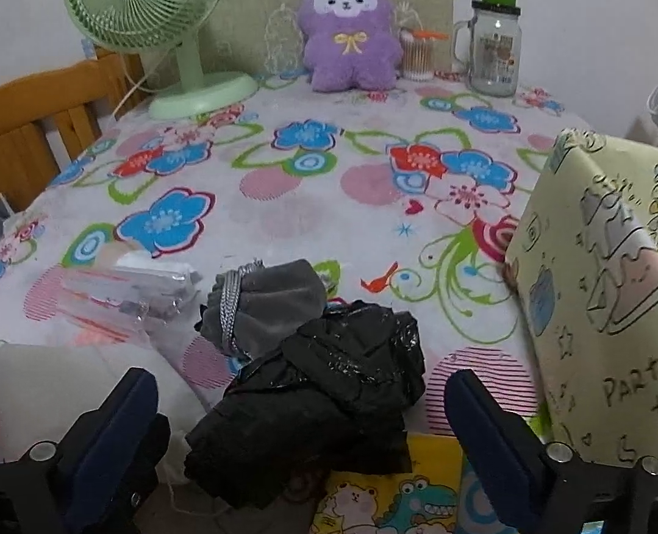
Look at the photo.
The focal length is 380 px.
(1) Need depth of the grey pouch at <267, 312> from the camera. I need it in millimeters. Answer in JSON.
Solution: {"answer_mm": 163}
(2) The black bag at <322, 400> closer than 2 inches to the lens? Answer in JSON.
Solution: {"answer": false}
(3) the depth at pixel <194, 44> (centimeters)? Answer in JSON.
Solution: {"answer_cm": 45.7}
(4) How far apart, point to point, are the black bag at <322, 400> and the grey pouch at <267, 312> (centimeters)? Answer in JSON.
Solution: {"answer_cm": 5.7}
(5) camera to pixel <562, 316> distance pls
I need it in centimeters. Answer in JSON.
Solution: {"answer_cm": 13.9}
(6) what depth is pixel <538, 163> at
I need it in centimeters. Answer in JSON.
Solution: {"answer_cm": 32.2}
